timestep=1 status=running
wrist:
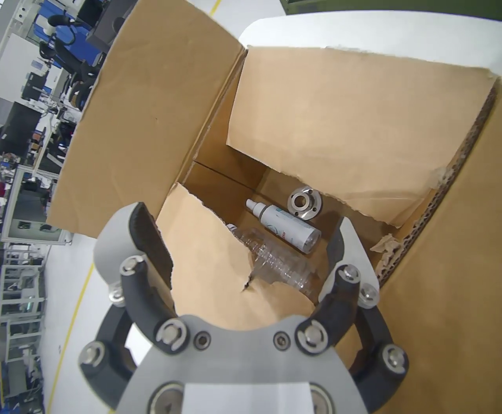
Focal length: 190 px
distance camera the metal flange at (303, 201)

309 mm

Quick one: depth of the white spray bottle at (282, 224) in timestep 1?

288 mm

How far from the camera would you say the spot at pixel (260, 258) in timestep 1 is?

283 mm

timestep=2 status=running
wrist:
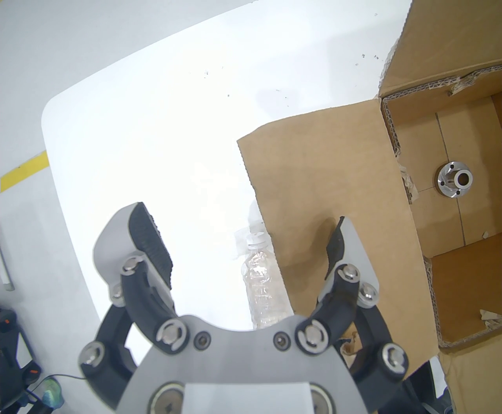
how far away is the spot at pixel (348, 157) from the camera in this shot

134 mm

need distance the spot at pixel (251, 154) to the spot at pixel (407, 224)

131 mm

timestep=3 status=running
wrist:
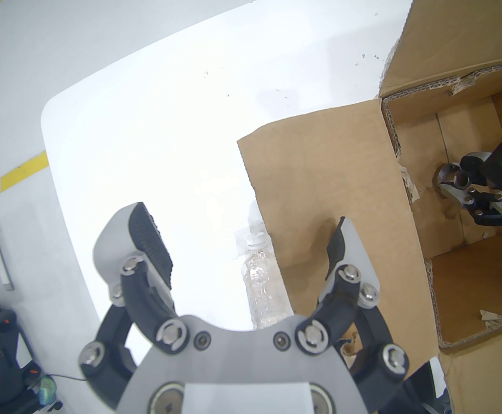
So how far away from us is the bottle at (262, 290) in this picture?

330 mm

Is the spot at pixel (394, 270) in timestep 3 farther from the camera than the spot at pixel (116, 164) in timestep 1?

No

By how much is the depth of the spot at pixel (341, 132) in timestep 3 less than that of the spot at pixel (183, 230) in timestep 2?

207 mm

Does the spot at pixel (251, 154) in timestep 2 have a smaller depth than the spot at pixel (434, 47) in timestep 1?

Yes

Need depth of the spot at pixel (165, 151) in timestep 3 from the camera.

331 mm

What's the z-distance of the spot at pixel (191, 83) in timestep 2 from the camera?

316 mm

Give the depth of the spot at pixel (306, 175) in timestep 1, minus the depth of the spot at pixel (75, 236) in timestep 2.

-182 mm

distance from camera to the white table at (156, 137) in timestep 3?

331 mm

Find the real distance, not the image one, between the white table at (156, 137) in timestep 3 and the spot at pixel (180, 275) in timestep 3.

254 mm

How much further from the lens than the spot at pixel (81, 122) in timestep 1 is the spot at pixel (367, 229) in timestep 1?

47 mm

